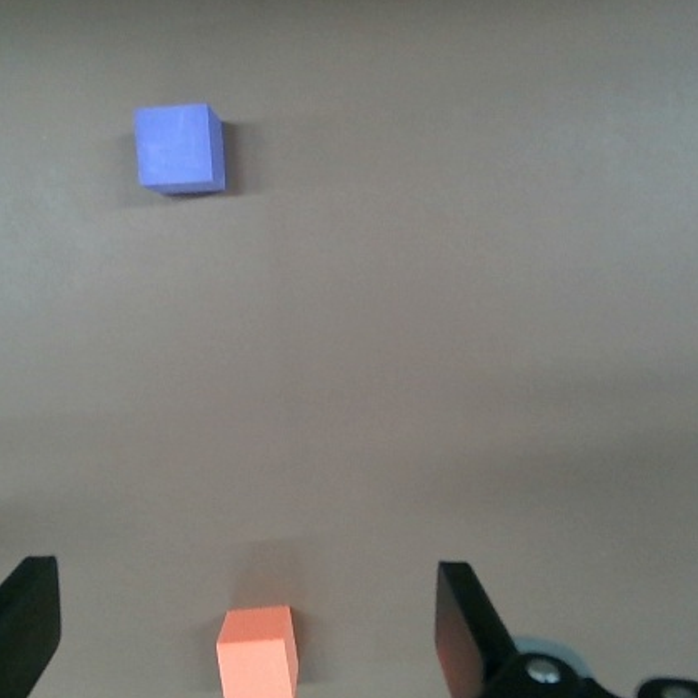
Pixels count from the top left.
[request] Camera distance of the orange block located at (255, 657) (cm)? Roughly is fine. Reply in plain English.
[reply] 55 centimetres, roughly.
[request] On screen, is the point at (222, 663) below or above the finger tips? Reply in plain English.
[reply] The point at (222, 663) appears below the finger tips in the picture.
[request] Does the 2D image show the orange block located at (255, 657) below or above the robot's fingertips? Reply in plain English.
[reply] The orange block located at (255, 657) appears below the robot's fingertips in the 2D image.
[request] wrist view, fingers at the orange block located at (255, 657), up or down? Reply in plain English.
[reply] Down, in the image.
